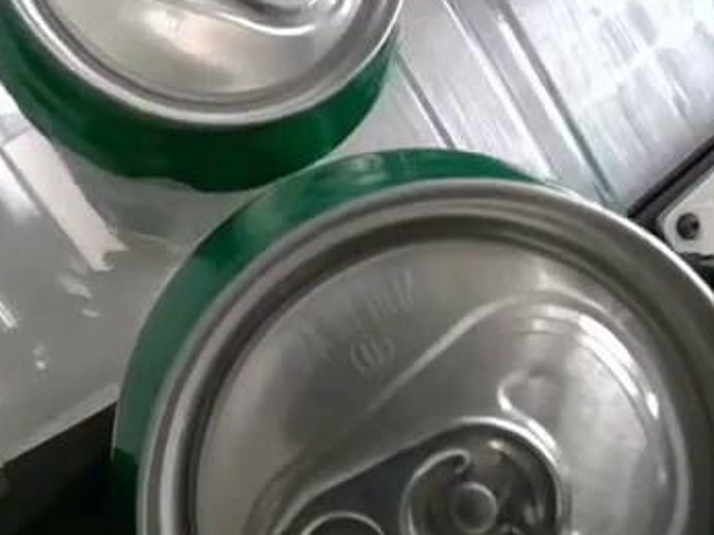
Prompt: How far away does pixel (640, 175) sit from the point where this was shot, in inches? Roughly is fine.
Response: 10

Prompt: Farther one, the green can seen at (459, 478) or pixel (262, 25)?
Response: pixel (262, 25)

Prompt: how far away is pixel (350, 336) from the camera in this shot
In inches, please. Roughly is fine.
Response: 3

